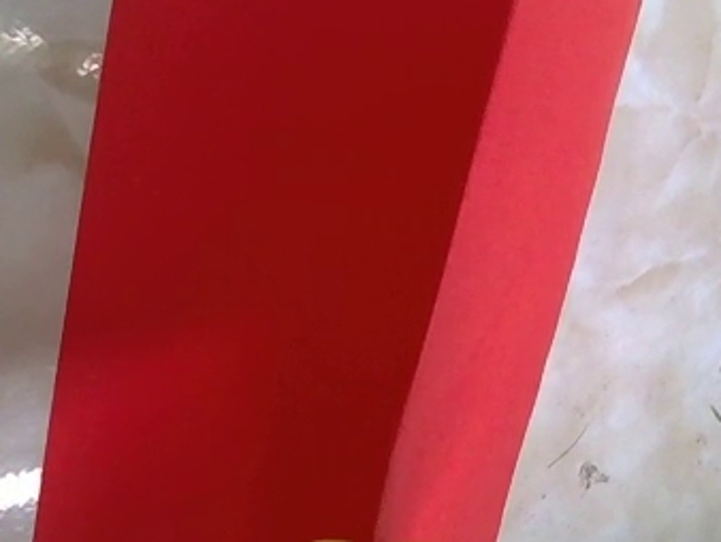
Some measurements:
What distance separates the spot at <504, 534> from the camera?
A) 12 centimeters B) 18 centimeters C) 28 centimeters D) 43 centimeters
B

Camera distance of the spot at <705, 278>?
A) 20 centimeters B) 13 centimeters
A

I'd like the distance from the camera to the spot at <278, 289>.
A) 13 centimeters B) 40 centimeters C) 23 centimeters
A

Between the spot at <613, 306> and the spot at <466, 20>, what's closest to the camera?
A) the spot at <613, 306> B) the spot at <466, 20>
B

